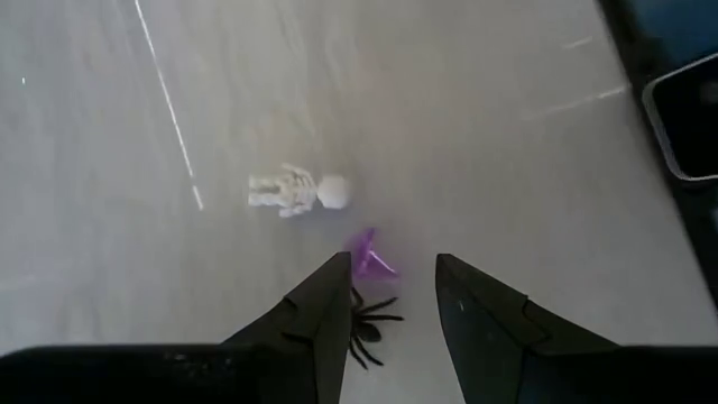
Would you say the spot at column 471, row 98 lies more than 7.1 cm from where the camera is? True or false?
true
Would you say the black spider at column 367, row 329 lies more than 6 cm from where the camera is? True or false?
true
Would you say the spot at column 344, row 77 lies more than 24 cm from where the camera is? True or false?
false
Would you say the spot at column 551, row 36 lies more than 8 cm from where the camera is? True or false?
true
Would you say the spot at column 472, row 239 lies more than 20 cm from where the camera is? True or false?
false
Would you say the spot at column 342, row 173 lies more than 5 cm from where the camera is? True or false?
true
